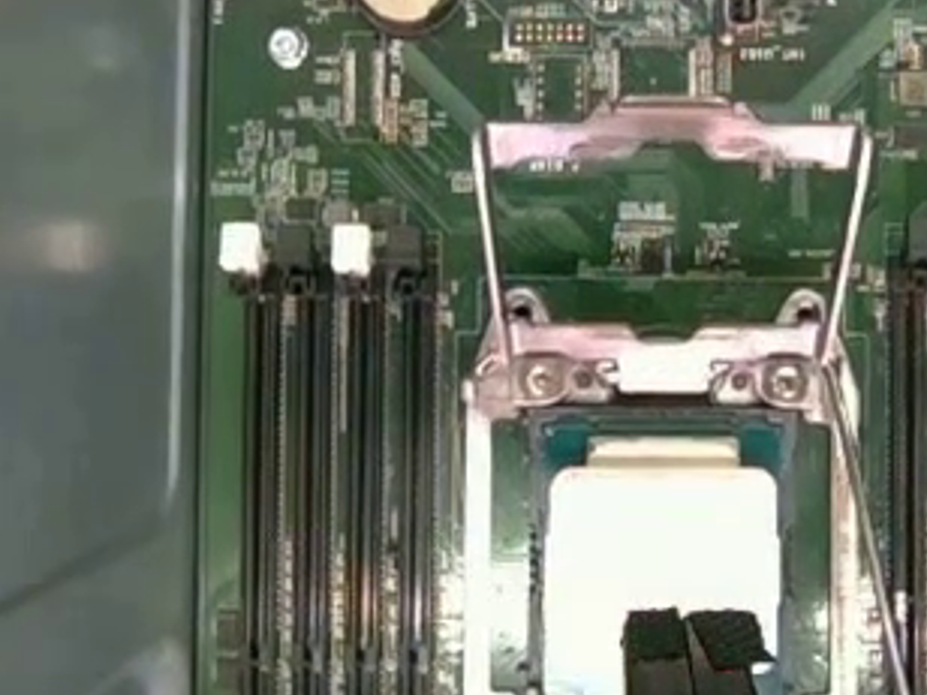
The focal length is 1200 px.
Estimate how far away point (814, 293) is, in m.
0.234
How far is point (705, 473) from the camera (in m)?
0.226
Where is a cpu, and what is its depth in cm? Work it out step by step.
Pixel: (657, 564)
Endpoints: (543, 571), (781, 571)
Size in pixels = 781 - 543 = 238 px
Real size ≈ 4.5 cm
Depth = focal length × real size / size in pixels = 1200 × 4.5 / 238 = 22.7 cm
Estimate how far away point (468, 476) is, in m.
0.232
